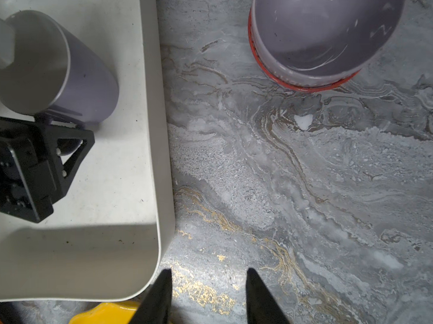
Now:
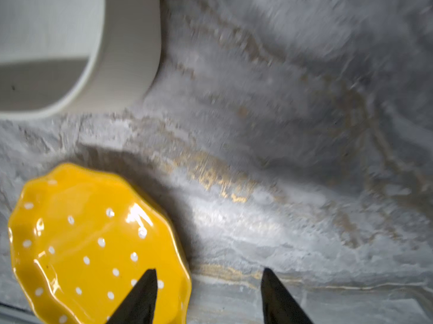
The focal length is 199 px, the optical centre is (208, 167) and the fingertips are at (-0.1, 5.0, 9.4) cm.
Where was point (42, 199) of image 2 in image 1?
out of view
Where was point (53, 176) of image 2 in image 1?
[95, 311]
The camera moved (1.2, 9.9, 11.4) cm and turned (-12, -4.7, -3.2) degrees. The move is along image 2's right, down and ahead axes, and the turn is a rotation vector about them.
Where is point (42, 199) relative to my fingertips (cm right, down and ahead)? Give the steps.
In image 1: out of view, so can't triangulate
Estimated depth ≈ 19.4 cm
Right of the camera = (x − centre x) × depth / focal length = (42 − 208) × 19.4 / 199 = -16.2 cm
Down from the camera = (y − centre y) × depth / focal length = (199 − 167) × 19.4 / 199 = 3.1 cm
Offset = (right, down, depth) − fingertips = (-16.2, 3.1, 19.4) − (-0.1, 5.0, 9.4) = (-16.1, -1.9, 10.0) cm
Between the fingers? no
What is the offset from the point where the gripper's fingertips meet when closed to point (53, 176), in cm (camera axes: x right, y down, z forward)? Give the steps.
In image 1: (95, 311)
Lens distortion: small, but non-square pixels can throw off triangulation
Estimated depth ≈ 17.7 cm
Right of the camera = (x − centre x) × depth / focal length = (53 − 208) × 17.7 / 199 = -13.8 cm
Down from the camera = (y − centre y) × depth / focal length = (176 − 167) × 17.7 / 199 = 0.8 cm
Offset = (right, down, depth) − fingertips = (-13.8, 0.8, 17.7) − (-0.1, 5.0, 9.4) = (-13.7, -4.2, 8.3) cm
Between the fingers? no
